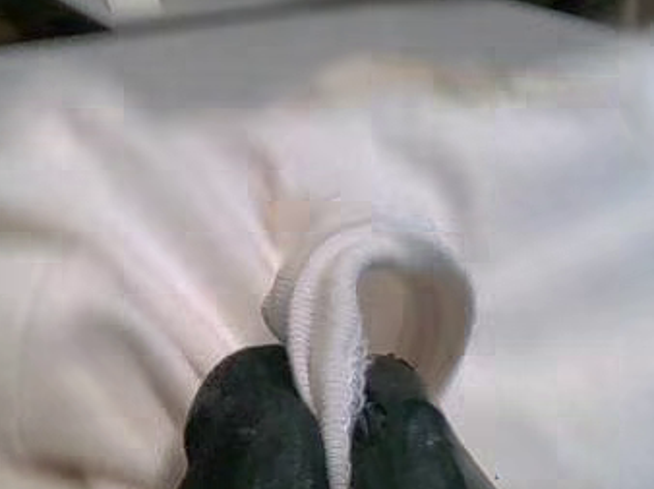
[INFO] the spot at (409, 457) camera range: 2.7 inches
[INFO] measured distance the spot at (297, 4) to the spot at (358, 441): 32.1 inches
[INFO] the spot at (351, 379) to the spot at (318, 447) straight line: 0.4 inches
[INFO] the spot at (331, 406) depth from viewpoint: 2.9 inches
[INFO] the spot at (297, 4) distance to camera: 33.2 inches
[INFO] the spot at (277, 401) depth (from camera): 2.8 inches
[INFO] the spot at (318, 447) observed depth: 2.7 inches
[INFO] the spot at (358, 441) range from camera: 2.8 inches
